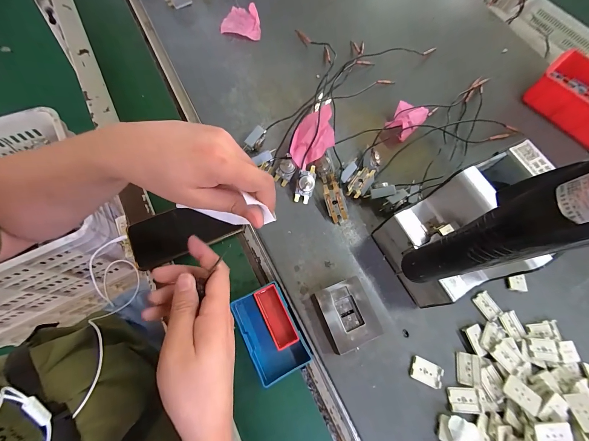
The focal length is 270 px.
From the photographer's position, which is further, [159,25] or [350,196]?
[159,25]

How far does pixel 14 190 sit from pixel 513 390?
58.7 centimetres

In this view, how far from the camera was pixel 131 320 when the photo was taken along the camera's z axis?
18.06 inches

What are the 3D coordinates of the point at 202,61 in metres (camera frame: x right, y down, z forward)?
(-0.169, -0.295, 0.492)

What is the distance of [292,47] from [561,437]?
0.744m

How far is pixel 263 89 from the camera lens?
0.498 metres

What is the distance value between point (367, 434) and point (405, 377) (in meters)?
0.082

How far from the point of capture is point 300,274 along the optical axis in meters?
0.381

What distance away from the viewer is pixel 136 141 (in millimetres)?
206

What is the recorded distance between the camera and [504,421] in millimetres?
326

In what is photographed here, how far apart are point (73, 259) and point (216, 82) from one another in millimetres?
495

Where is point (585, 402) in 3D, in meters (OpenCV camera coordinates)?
(0.355, 0.223, 0.323)

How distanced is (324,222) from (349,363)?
0.199 metres

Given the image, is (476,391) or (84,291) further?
(84,291)

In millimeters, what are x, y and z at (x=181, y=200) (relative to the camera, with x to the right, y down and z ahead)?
(-93, -17, 219)

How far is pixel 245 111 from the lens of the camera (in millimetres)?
470

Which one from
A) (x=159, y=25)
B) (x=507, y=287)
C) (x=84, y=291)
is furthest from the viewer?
(x=84, y=291)

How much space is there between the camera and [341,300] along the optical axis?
14.07 inches

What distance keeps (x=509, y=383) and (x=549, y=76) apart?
0.581m

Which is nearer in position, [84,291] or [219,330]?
[219,330]

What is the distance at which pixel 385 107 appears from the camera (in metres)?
0.514

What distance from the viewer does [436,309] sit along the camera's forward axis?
38.4 cm

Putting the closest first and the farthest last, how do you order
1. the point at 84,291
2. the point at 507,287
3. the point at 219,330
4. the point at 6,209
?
the point at 219,330, the point at 6,209, the point at 507,287, the point at 84,291
